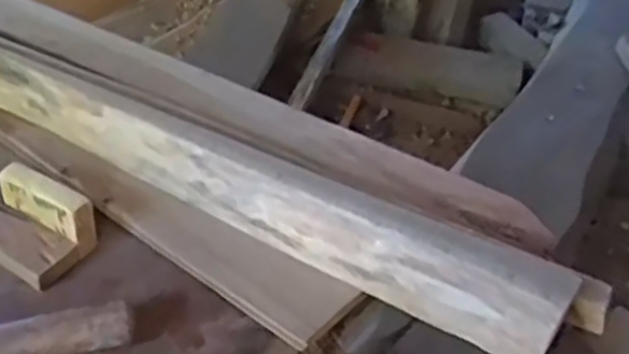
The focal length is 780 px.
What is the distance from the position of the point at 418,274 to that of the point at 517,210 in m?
0.12

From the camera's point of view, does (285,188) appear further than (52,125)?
No

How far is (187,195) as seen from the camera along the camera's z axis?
57.3 cm

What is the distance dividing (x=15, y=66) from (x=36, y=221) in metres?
0.16

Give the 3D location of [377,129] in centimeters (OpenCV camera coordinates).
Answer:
(15.3, -11.7, 194.6)

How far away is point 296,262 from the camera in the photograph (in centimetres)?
53.8

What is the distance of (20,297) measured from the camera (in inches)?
20.06

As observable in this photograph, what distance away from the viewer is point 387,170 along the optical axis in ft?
2.01

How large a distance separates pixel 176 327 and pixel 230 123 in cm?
18.3

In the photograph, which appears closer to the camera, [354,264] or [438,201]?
[354,264]

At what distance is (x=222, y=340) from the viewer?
508 millimetres

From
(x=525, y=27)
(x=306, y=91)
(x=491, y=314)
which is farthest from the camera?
(x=525, y=27)

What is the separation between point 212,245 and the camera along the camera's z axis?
54.4cm

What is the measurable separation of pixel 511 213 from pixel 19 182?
35.4cm

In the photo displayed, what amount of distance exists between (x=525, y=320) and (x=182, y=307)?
0.717ft

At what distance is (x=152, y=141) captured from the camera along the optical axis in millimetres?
577

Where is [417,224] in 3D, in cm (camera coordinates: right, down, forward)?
(6.6, 3.1, 51.3)

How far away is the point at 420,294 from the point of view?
509 mm

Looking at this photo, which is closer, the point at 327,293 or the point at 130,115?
the point at 327,293

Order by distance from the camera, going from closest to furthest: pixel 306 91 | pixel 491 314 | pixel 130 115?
1. pixel 491 314
2. pixel 130 115
3. pixel 306 91

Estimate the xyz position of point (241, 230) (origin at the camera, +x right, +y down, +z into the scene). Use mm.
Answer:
(-53, 39, 555)

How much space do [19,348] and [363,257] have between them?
0.23 meters

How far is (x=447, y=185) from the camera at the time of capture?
602mm
